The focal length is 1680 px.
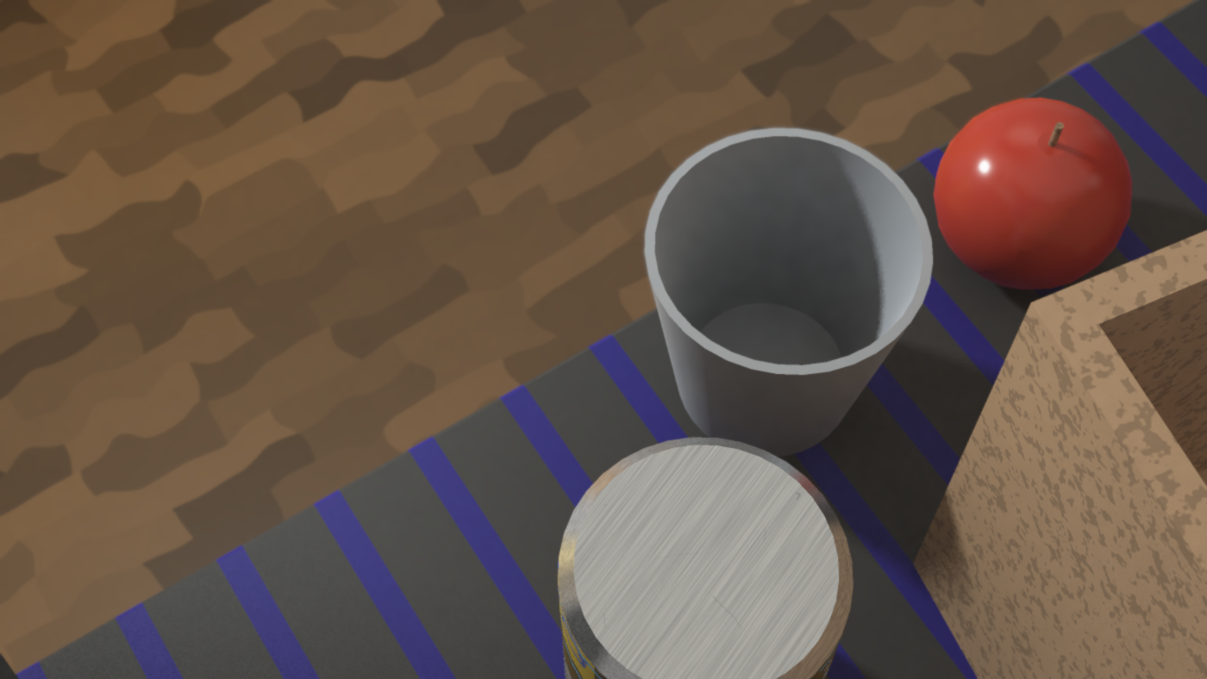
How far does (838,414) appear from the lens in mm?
530

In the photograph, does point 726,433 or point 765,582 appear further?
point 726,433

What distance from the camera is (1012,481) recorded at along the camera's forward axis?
43.4 cm

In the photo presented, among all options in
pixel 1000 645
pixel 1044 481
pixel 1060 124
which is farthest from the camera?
pixel 1060 124

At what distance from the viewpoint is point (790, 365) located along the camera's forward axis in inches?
18.60

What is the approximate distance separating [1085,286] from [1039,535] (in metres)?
0.076

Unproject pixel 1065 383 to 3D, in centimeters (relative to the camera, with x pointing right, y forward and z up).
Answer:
(10.5, 38.4, -1.0)

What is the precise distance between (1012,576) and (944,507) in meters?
0.036

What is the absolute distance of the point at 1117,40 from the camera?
1.730 m

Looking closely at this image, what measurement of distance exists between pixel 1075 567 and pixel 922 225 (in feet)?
0.397

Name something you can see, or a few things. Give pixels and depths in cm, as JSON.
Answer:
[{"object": "cup", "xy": [783, 281], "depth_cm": 56.4}]

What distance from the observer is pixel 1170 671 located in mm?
388

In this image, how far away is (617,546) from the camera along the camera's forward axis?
421 millimetres

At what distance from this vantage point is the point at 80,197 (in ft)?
5.397

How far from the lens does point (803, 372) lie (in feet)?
1.547

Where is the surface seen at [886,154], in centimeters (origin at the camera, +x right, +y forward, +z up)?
(28.0, 166.5, 18.3)

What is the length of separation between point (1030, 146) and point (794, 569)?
192mm
